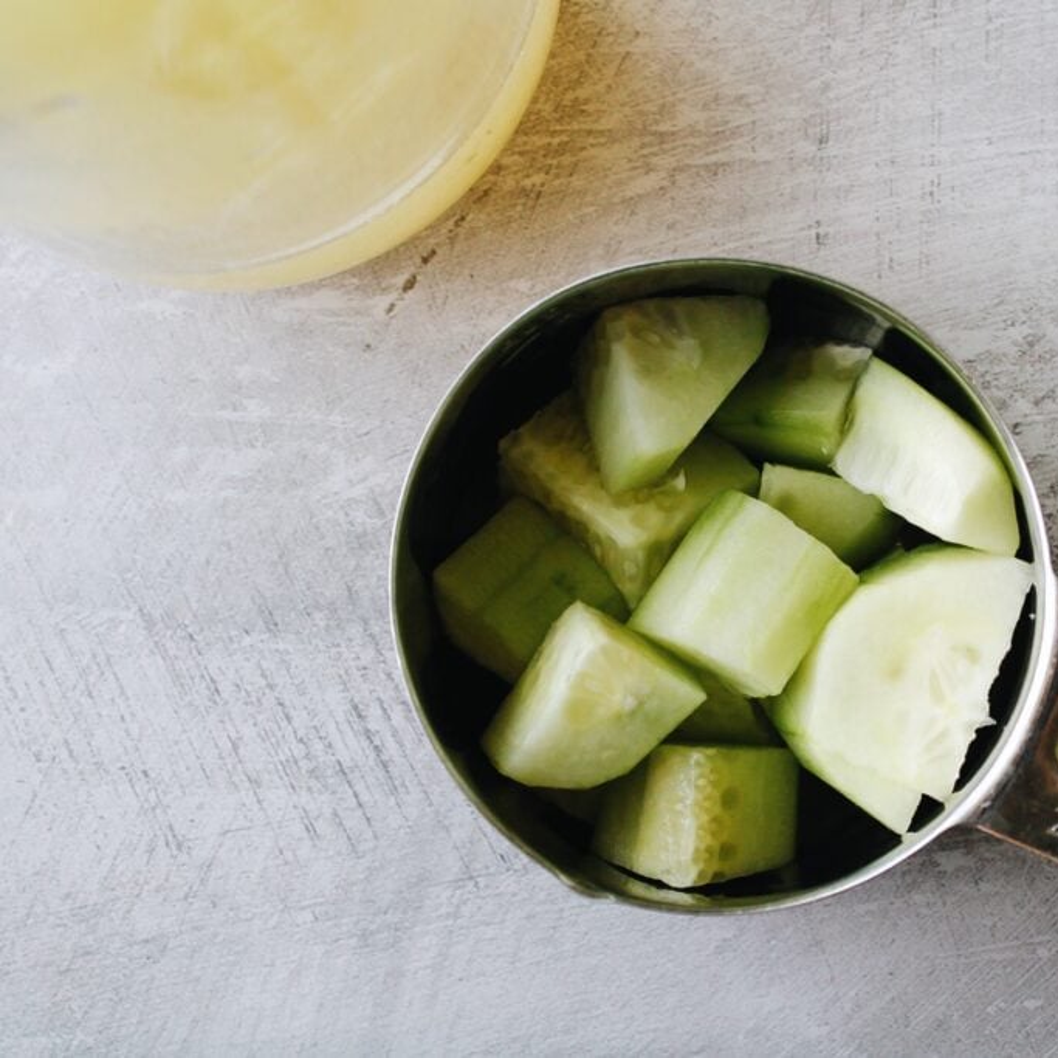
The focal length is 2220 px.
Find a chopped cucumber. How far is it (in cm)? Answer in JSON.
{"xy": [905, 669], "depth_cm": 28.6}
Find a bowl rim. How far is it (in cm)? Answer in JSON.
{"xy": [1035, 536], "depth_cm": 28.3}
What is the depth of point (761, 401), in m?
0.300
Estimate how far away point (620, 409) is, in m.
0.289
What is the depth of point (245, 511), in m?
0.320
